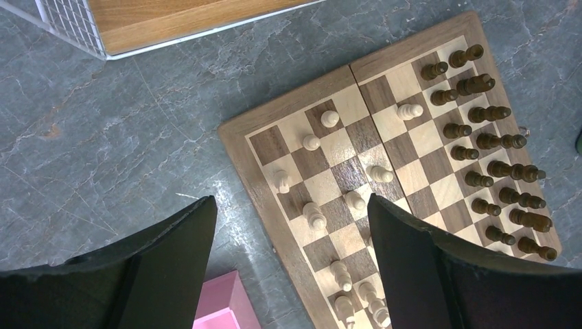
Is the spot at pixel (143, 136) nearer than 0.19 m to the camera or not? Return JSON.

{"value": false}

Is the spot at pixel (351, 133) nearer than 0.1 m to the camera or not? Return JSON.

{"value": false}

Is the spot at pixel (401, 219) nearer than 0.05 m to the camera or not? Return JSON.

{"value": false}

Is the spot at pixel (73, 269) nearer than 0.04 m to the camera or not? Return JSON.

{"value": false}

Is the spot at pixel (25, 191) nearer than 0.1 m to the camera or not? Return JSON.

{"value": false}

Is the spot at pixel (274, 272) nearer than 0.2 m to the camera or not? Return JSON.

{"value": false}

